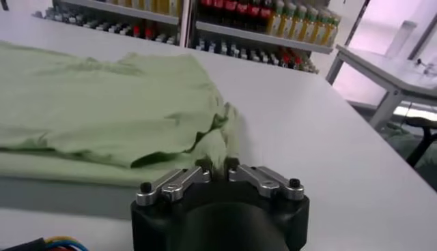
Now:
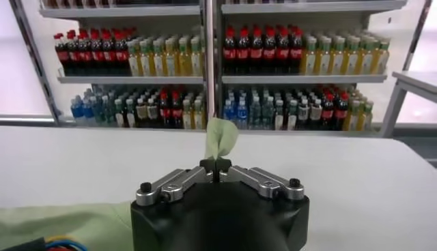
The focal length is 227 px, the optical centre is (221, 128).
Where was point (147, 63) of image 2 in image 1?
out of view
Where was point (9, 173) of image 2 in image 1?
[19, 39]
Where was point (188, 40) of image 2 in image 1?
out of view
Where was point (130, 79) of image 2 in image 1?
[101, 4]
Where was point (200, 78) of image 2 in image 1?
[175, 19]
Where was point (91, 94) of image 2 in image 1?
[55, 13]
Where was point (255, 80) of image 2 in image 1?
[226, 31]
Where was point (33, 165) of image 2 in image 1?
[39, 38]
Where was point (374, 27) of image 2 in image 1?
[332, 6]
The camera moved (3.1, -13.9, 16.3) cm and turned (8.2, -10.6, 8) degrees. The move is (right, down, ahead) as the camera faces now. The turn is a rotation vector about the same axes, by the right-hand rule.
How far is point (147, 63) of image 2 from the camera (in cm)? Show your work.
Same point in image 1: out of view, so can't triangulate
Depth by eye ≈ 128.3 cm
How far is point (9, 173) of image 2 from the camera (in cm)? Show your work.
Same point in image 1: (19, 39)
Lens distortion: small
With the camera's turn undone = (19, 39) rotated by (-8.2, 10.6, -8) degrees = (83, 105)
Shift in x = 83 - 9 = 74 px
Pixels from centre = 83 - 221 = -138 px
Depth = (focal length × move right - pixels from centre × move ahead) / shift = (227 × 3.1 - (-138) × 16.3) / 74 = (703.7 - (-2249.4)) / 74 = 2953.1 / 74 = 39.9 cm
